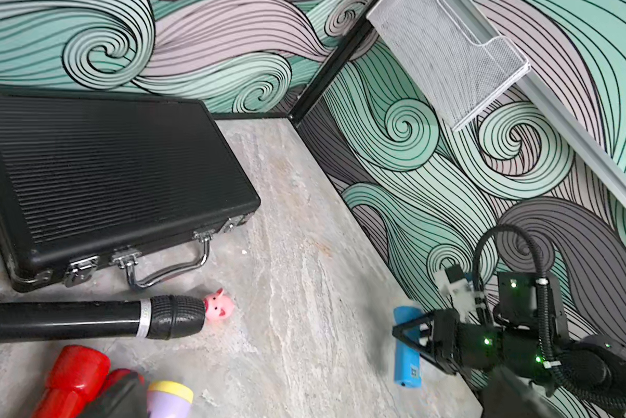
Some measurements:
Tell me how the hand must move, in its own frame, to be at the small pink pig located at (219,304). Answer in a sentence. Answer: Move the gripper 4.6 in left, 9.0 in down and 10.0 in forward.
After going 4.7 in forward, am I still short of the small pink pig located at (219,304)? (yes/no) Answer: Yes
